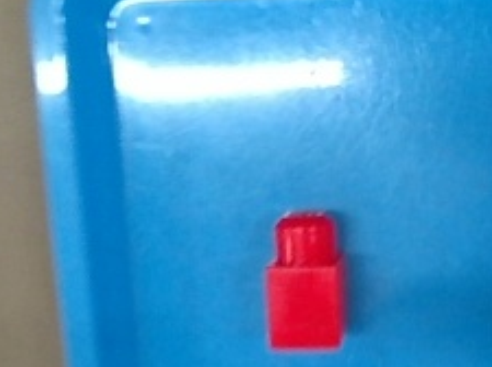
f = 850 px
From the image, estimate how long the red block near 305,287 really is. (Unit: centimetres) It's about 5.9 centimetres long.
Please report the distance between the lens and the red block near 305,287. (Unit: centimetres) 35.5 centimetres, roughly.
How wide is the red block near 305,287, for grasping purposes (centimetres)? 3.4 centimetres, roughly.
